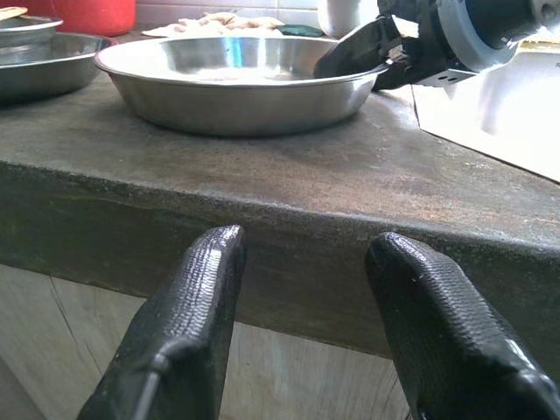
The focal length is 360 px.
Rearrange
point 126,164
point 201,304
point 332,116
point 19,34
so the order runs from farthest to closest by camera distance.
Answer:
point 19,34
point 332,116
point 126,164
point 201,304

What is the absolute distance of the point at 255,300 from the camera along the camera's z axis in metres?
0.171

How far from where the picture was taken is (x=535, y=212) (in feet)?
0.474

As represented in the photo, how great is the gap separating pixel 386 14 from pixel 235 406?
0.305m

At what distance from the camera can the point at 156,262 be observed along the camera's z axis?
0.573 ft

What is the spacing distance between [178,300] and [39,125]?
20.6 cm

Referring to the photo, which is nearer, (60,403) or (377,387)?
(377,387)

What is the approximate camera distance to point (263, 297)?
16.8 centimetres

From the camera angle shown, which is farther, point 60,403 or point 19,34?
point 60,403

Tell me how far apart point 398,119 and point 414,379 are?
0.197 m

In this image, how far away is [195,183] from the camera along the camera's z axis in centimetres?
15.4

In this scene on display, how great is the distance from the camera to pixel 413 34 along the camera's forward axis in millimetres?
208

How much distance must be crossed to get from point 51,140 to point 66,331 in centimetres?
18.3

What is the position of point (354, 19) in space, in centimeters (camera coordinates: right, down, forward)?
(9.6, -26.7, 50.0)

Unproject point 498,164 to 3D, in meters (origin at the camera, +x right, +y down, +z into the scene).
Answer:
(0.107, -0.023, 0.181)

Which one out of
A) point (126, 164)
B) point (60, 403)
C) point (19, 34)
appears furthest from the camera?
point (60, 403)

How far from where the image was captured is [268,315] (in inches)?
6.92

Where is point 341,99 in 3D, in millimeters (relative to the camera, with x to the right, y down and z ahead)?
(30, -60, 193)

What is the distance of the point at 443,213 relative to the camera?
0.141 m

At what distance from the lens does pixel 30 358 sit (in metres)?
0.353

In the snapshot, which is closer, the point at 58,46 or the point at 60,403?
the point at 58,46

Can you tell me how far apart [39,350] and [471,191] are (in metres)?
0.388

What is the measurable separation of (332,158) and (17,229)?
174 mm
